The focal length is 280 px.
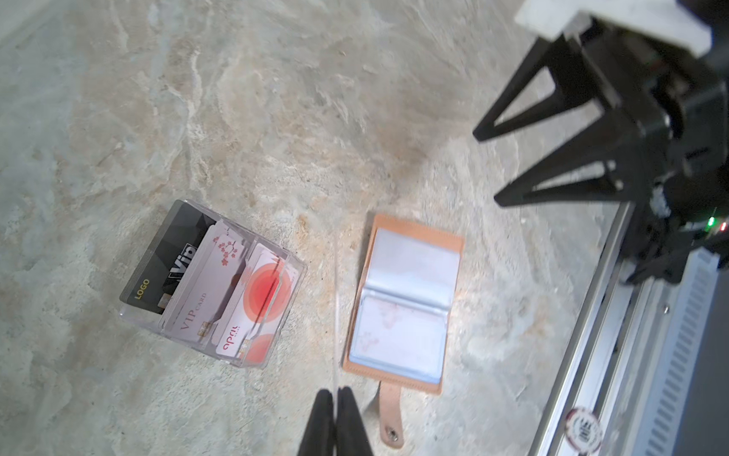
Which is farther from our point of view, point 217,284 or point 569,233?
point 569,233

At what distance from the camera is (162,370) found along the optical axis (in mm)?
241

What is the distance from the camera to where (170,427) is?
0.232 meters

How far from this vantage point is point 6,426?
0.203 meters

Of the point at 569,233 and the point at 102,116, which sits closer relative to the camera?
the point at 102,116

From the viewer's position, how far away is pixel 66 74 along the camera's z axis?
289 mm

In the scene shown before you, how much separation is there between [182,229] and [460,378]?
30.1 centimetres

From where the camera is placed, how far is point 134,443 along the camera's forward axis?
222mm

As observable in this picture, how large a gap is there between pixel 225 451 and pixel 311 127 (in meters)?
0.321

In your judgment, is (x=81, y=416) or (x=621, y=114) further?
(x=81, y=416)

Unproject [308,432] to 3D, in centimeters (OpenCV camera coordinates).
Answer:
(-1.5, 4.9, 7.0)

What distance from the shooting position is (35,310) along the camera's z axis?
228 millimetres

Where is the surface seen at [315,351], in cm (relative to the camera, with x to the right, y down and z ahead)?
(-5.0, 11.6, 27.7)

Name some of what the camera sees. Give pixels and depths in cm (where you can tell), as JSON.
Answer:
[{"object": "clear box", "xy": [293, 277]}, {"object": "card", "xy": [399, 336], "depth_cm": 29.7}]

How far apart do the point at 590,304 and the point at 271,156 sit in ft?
1.346

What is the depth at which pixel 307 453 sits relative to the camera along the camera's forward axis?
6.3 centimetres

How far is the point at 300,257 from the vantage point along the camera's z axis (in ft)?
0.971

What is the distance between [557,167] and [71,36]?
0.504 metres
